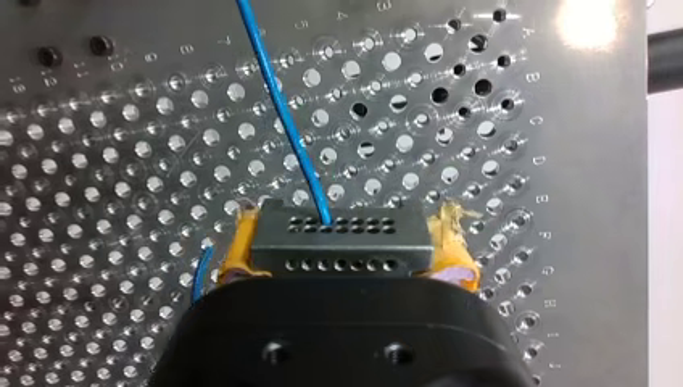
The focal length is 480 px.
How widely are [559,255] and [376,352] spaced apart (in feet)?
0.693

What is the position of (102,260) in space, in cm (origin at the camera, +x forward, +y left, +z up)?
(29.5, 14.5, -3.8)

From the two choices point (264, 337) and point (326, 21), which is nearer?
point (264, 337)

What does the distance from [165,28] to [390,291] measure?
210 mm

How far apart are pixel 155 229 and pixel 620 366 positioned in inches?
10.85

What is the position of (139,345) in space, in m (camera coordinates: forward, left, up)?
(0.313, 0.130, -0.095)

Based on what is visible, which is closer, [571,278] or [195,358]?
[195,358]

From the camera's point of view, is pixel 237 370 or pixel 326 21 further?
pixel 326 21

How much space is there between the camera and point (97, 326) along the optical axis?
314mm

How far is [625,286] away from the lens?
0.254 metres

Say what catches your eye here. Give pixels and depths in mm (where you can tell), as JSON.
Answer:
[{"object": "grey connector", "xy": [339, 242], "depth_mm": 114}, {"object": "cable", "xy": [277, 97]}]

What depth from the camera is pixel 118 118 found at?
0.262 metres

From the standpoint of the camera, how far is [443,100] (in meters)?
0.236

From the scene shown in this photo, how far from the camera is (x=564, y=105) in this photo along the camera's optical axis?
229 millimetres

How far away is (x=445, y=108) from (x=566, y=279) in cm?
11.3

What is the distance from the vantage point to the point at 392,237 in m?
0.115

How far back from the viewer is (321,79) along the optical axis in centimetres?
24.1

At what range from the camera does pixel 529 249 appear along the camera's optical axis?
0.837ft
